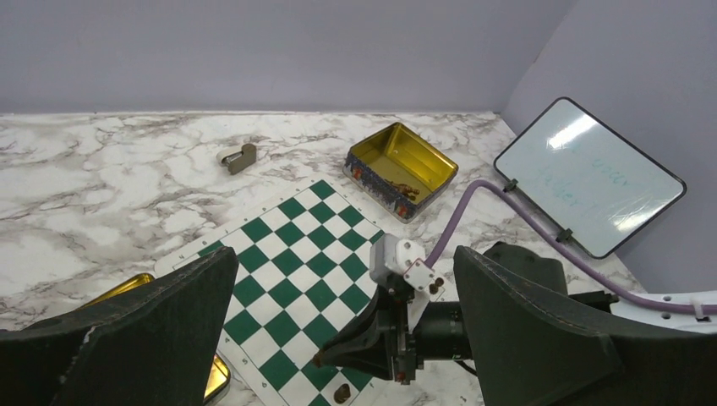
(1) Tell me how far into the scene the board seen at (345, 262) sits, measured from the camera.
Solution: 58.6 cm
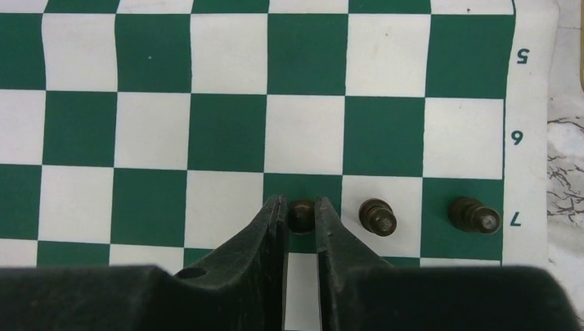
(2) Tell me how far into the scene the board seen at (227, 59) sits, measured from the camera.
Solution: 17.1 cm
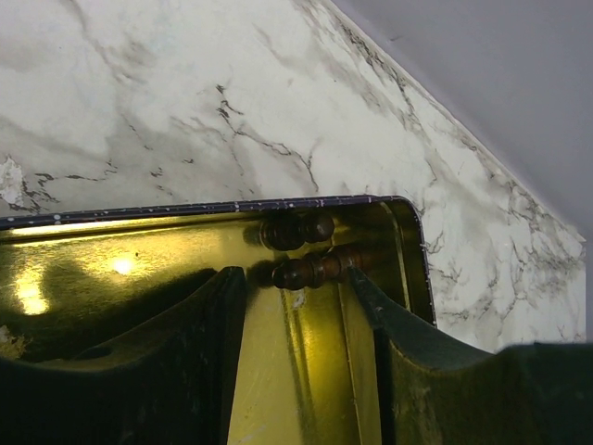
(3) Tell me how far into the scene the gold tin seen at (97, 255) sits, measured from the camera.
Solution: 12.9 cm
